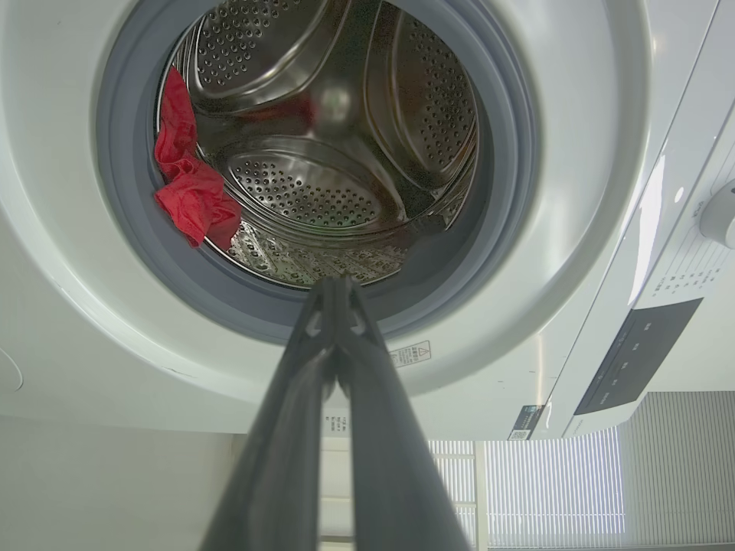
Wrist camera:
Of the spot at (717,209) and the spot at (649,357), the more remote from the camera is the spot at (649,357).
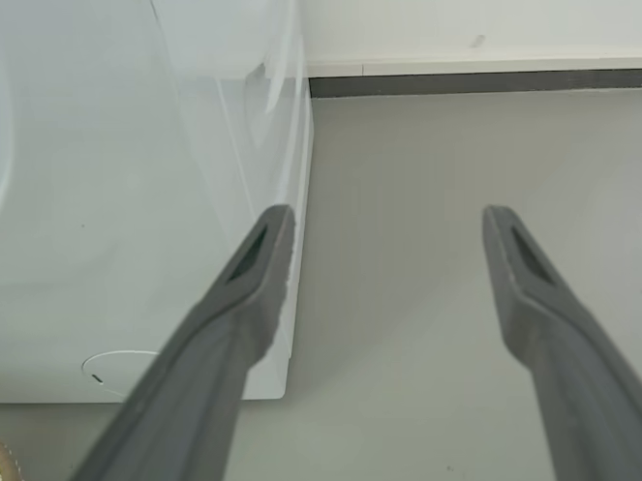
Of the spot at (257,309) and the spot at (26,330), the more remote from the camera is the spot at (26,330).
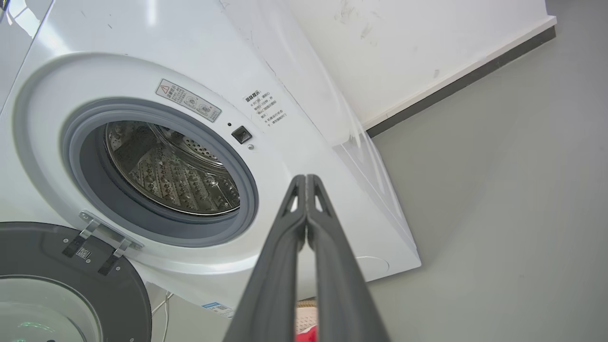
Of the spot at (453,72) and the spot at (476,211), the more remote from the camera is the spot at (453,72).
